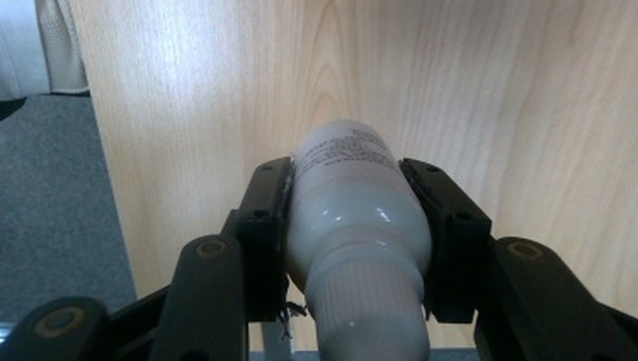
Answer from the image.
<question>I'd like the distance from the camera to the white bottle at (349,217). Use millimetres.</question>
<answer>75 millimeters</answer>
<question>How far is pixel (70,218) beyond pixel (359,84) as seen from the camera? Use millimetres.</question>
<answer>653 millimeters</answer>
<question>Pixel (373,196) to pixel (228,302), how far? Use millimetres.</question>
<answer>35 millimeters</answer>
